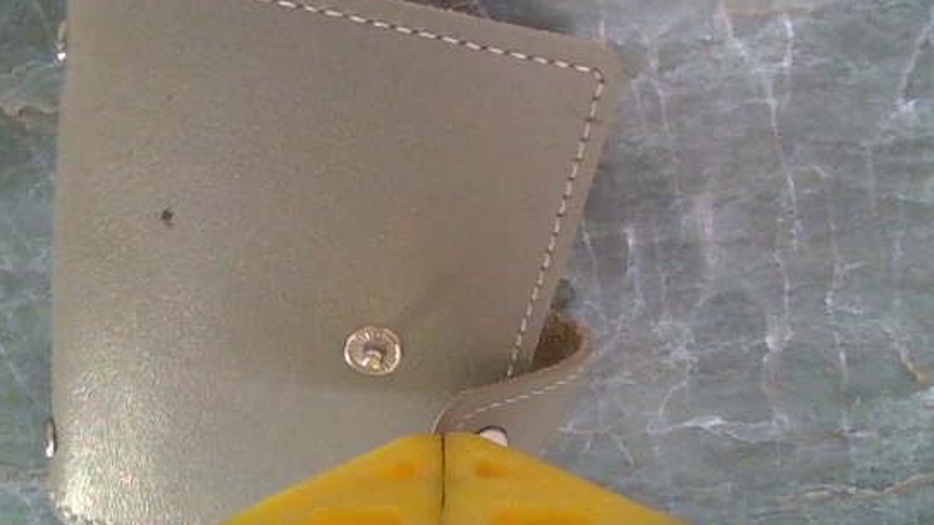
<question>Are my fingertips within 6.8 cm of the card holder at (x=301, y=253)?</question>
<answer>Yep.</answer>
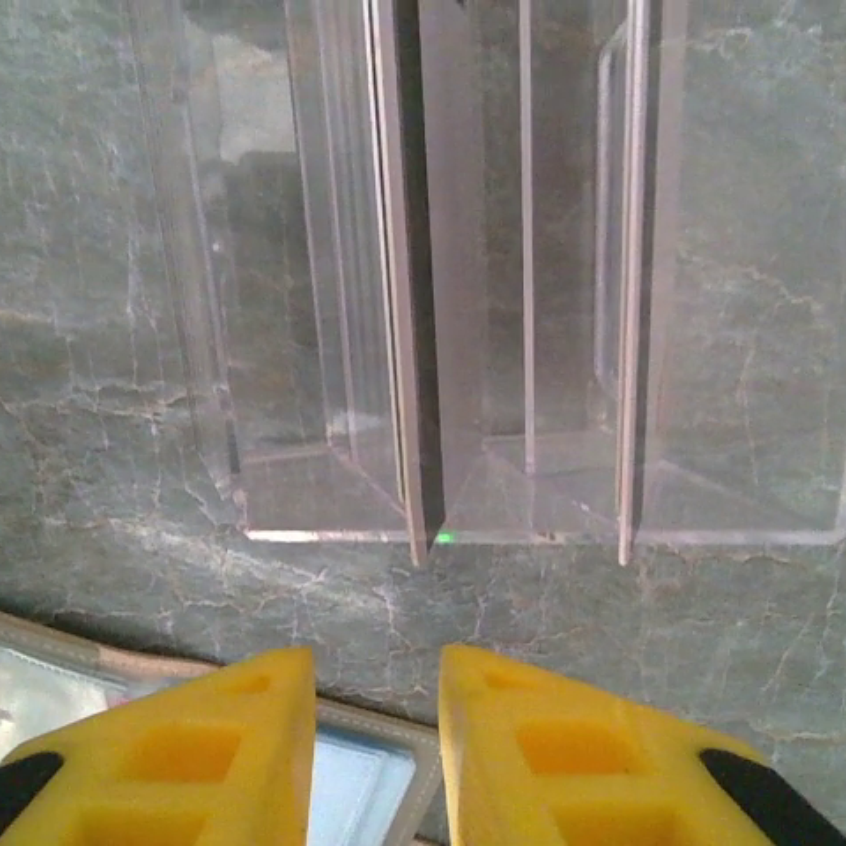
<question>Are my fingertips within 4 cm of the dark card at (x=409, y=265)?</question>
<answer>Nope.</answer>
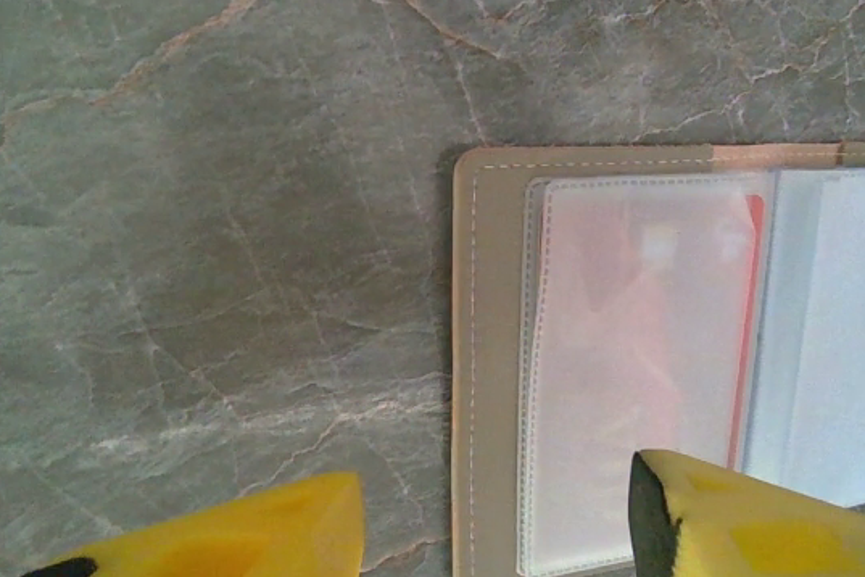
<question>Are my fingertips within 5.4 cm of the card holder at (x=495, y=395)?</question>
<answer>Yep.</answer>
